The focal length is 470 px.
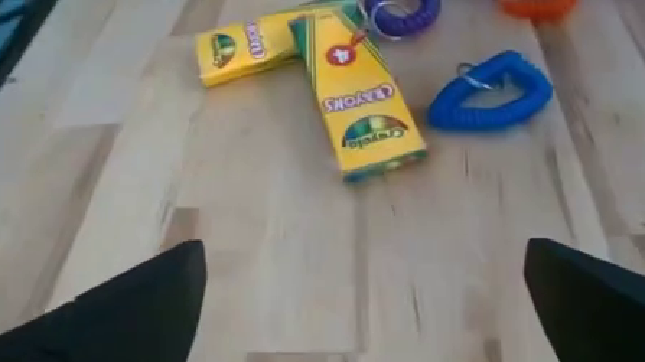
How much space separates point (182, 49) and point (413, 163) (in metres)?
0.164

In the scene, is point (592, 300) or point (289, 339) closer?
point (592, 300)

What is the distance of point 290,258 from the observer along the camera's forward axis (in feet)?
0.618

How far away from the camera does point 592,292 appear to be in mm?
83

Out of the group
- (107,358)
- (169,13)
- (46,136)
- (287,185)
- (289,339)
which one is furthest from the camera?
(169,13)

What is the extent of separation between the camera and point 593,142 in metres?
0.196

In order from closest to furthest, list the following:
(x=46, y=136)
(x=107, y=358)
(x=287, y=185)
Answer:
(x=107, y=358)
(x=287, y=185)
(x=46, y=136)

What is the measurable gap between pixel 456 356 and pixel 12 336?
0.133 metres

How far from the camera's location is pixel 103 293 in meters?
0.076

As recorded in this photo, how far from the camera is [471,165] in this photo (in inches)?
7.86

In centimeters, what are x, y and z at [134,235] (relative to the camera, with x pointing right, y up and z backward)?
(-8.3, -2.4, -20.8)

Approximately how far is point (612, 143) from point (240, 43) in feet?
0.621

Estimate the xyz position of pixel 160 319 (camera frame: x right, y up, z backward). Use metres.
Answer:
(-0.029, -0.025, -0.083)

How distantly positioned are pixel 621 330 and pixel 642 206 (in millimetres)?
124

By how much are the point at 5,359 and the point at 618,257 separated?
18.2 cm

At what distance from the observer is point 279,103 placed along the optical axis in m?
0.242

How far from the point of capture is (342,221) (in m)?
0.194

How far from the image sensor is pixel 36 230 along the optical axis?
0.220 meters

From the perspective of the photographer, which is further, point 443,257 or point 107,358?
point 443,257

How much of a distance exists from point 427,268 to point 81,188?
0.557 ft

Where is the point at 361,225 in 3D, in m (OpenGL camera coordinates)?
(0.016, -0.018, -0.192)

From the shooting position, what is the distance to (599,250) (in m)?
0.169

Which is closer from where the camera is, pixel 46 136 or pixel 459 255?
pixel 459 255
